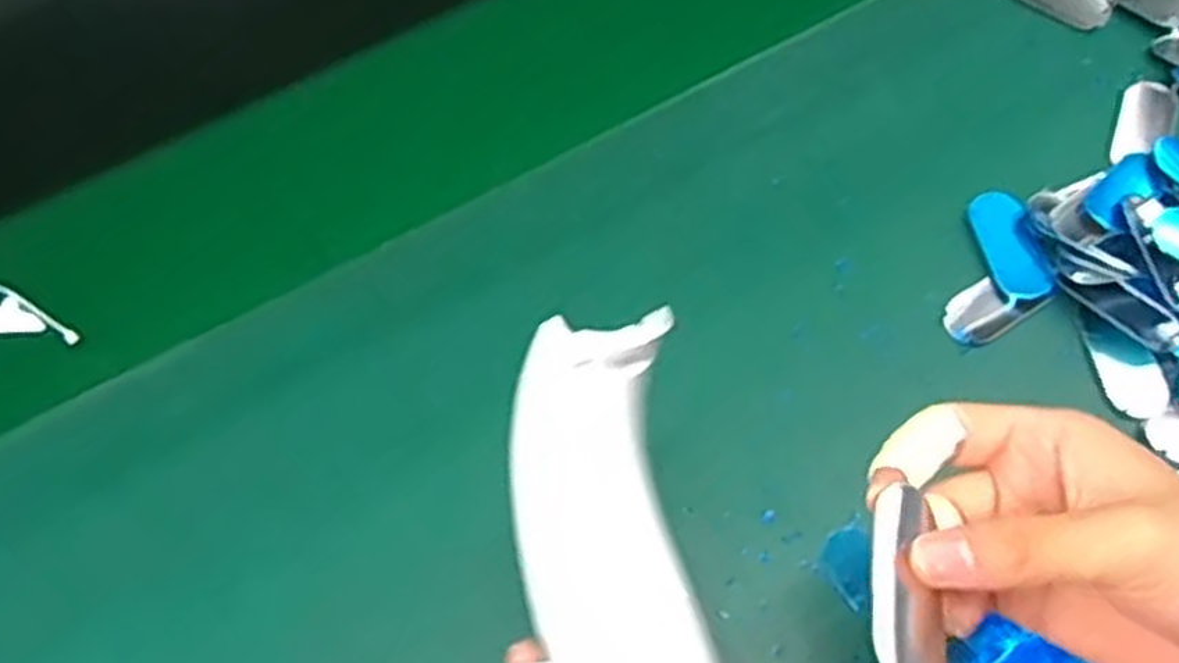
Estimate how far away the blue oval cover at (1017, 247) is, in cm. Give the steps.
Opposite edges: (986, 192), (1034, 302)
Physical size ~ 5.6 cm
Size in pixels = sqrt((1034 - 986)**2 + (302 - 192)**2) = 120 px
Focal length ~ 1040 px
Distance = focal length * physical size / size in pixels = 1040 * 5.6 / 120 = 48.5 cm
